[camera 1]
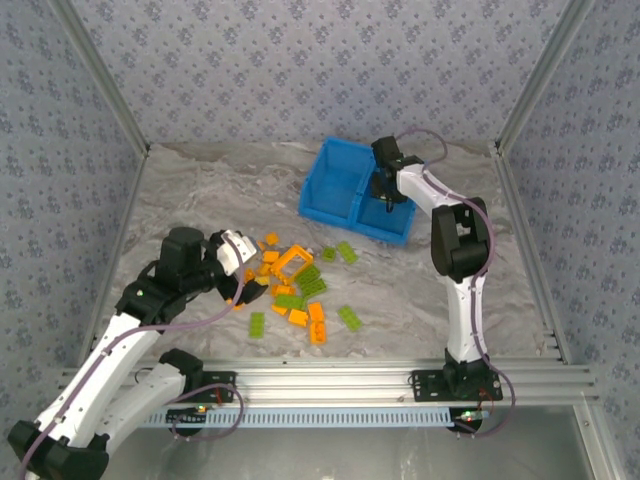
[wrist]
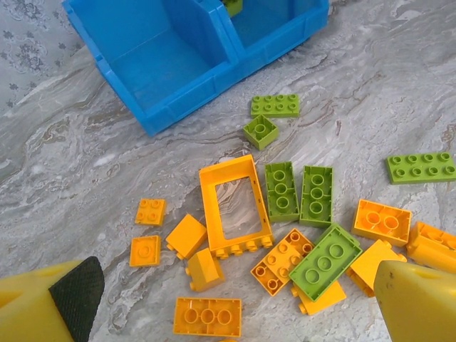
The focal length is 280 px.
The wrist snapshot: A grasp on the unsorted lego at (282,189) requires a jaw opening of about 32 millimeters.
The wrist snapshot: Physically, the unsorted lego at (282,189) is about 68 millimeters in length.
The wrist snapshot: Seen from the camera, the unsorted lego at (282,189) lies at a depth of 314 millimeters.
